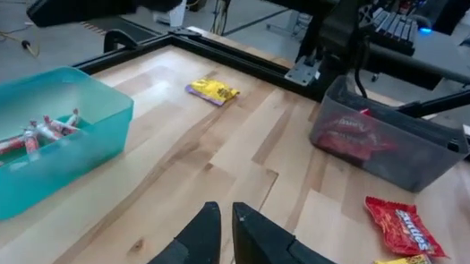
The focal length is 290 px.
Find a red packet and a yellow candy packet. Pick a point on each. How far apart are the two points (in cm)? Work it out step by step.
Red packet: pixel (409, 240), depth ≈ 33.1 cm
Yellow candy packet: pixel (214, 90), depth ≈ 51.5 cm
Difference across the image ≈ 30.7 cm
Depth difference = 51.5 - 33.1 = 18.4 cm
Distance = √(difference across the image² + depth difference²) = √(30.7² + 18.4²) = 35.8 cm
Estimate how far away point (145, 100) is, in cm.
47.4
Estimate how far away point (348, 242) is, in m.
0.324
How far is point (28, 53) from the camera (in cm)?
237.9
